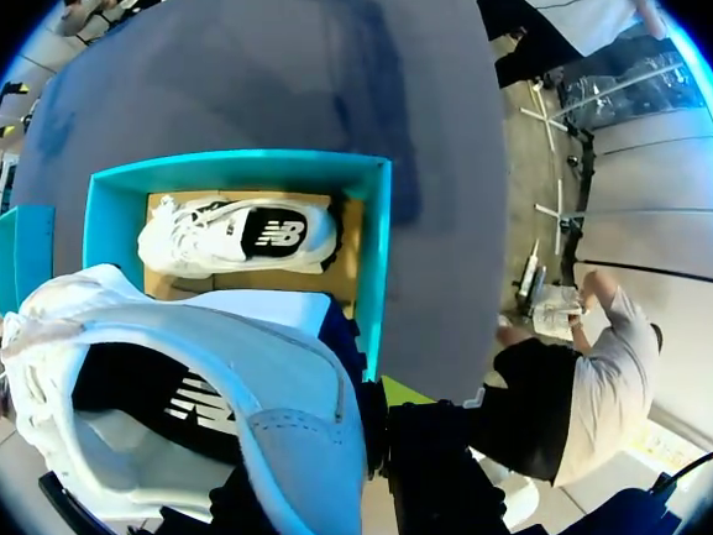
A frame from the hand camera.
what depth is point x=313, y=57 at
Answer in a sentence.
The camera's distance to point x=313, y=57 comes out to 33.0 centimetres.
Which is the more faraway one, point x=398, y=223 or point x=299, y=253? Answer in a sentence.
When point x=398, y=223 and point x=299, y=253 are compared by camera distance, the farther is point x=398, y=223.
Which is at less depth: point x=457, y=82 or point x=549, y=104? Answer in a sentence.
From the camera's viewpoint, the closer of point x=457, y=82 and point x=549, y=104 is point x=457, y=82.
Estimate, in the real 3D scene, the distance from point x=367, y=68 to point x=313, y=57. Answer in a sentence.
Between point x=367, y=68 and point x=313, y=57, the distance is 9.4 centimetres.
